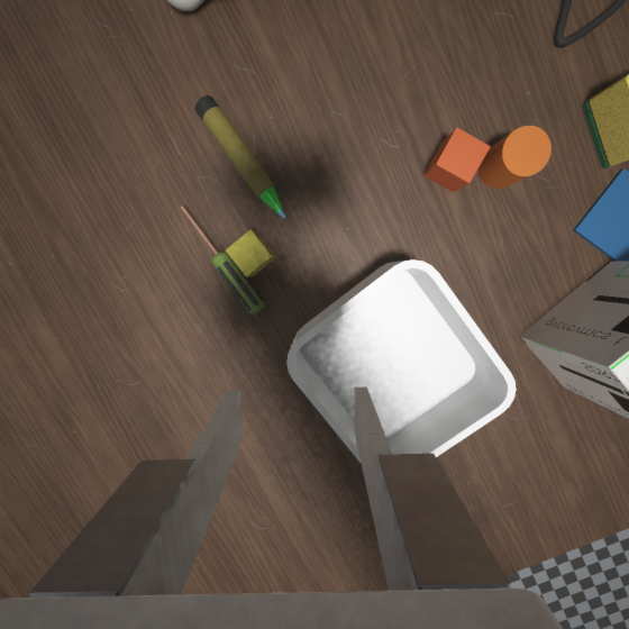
> how much to nudge the hand left or right for the tile at <609, 219>
(in m) Answer in JSON. Use signs: + is left.
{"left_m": -0.258}
> In the wrist view, how should the gripper be shifted to sit in line with the marker at <238, 152>, in m? Answer in JSON. Use signs: + is left and up.
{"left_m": 0.055, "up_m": 0.150}
> In order to align with the cube at <251, 253>, should the arm translate left or right? Answer in JSON.
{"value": "left"}
> Does reaching the block at <456, 161> mean moving the hand left or right? Answer in JSON.
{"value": "right"}
> How far left or right should I steer the arm to line up with pixel <401, 69>, in m? Answer in JSON. Count left as positive.
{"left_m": -0.078}
> If the hand keeps moving straight where it points, how far until the fingertips are level with the block at <456, 161>, in m? Answer in JSON.
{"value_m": 0.128}
> How far to the left or right of where the gripper is pointing is the cylinder at <516, 157>, in m? Answer in JSON. Count left as positive.
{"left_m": -0.156}
